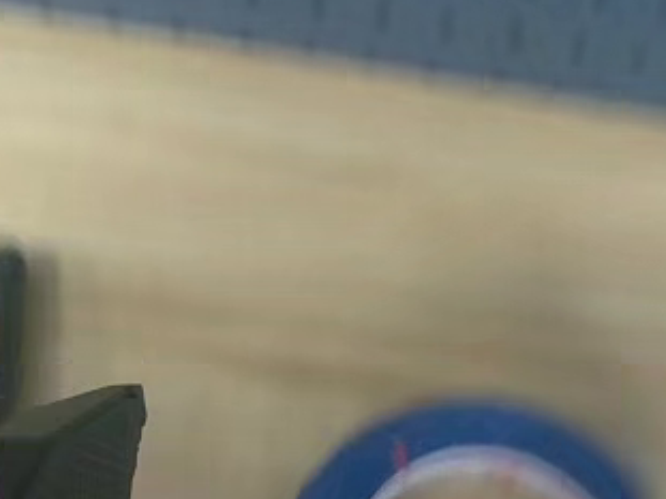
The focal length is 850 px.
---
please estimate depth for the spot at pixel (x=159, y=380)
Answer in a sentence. It's roughly 22.6cm from the lens.
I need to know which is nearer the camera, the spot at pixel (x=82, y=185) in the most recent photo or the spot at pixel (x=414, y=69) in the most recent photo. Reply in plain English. Closer: the spot at pixel (x=82, y=185) in the most recent photo
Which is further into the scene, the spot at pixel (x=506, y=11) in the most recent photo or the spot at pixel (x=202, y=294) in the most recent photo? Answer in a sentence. The spot at pixel (x=506, y=11) in the most recent photo is further.
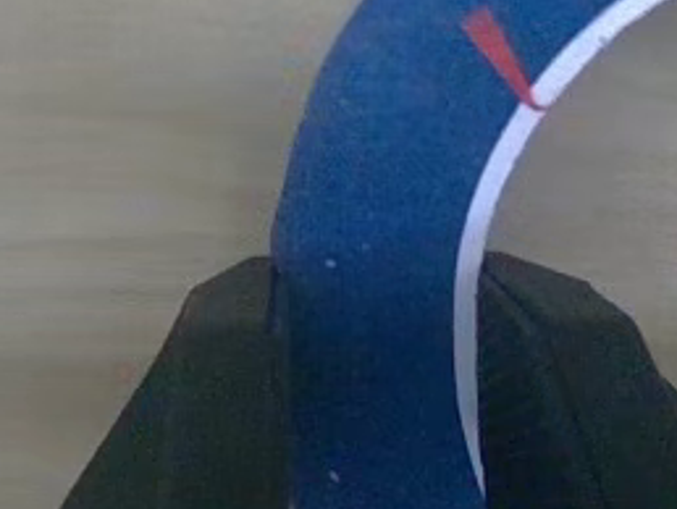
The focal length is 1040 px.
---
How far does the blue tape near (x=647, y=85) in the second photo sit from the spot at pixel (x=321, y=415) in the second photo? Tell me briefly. About 5.5cm, straight-line.
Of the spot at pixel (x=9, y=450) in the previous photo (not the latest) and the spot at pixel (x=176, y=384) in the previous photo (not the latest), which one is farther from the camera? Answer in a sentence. The spot at pixel (x=176, y=384) in the previous photo (not the latest) is farther.
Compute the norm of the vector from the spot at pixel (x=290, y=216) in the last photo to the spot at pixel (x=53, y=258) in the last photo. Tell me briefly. roughly 2.5cm
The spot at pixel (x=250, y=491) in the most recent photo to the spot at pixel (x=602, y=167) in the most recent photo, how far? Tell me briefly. ~6.6cm
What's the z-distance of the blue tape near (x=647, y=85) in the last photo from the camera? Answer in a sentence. That's 11.8cm.
